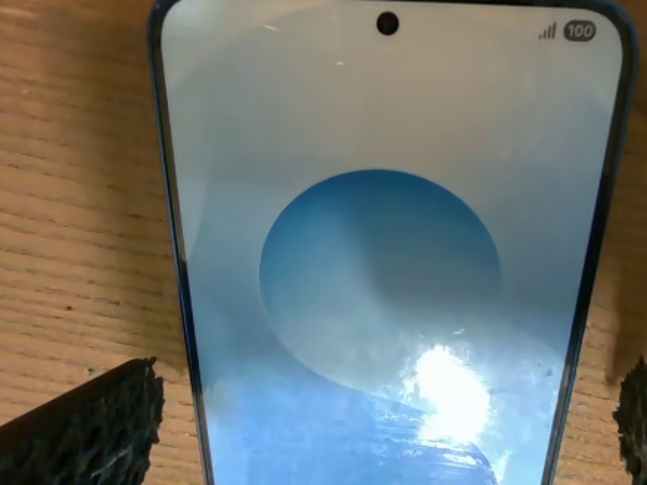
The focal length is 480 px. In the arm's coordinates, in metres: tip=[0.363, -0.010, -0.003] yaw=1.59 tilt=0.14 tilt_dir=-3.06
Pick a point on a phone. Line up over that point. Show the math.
Phone: at (392, 115)
Where the gripper would land: (389, 389)
Gap right in the picture ≈ 0.000 m
Gap up in the picture ≈ 0.054 m
Picture right, in the arm's axes = (cos(yaw), sin(yaw)) = (cos(1.59), sin(1.59)) = (-0.019, 1.000)
Picture up, in the arm's axes = (-sin(yaw), cos(yaw)) = (-1.000, -0.019)
Move = gap right * picture right + gap up * picture up = 0.000 * (-0.019, 1.000) + 0.054 * (-1.000, -0.019) = (-0.054, -0.001) m
New position = tip + move = (0.363, -0.010) + (-0.054, -0.001) = (0.309, -0.011) m
Distance to move = sqrt((-0.054)^2 + (-0.001)^2) = 0.054 m
Lined up before the move (within 0.02 m)? 0.054 >= 0.02, so no
